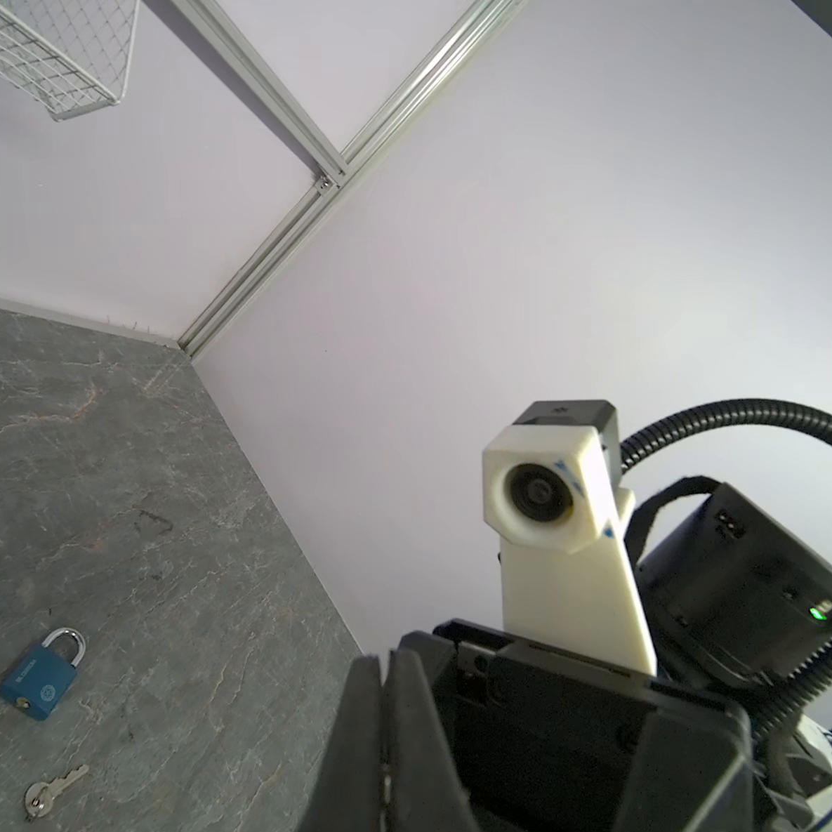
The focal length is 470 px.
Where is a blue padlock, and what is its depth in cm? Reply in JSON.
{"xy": [41, 679], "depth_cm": 34.0}
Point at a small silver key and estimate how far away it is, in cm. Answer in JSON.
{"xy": [45, 791], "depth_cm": 31.4}
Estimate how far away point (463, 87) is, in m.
0.725
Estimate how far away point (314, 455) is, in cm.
77.6
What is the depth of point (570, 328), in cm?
67.2
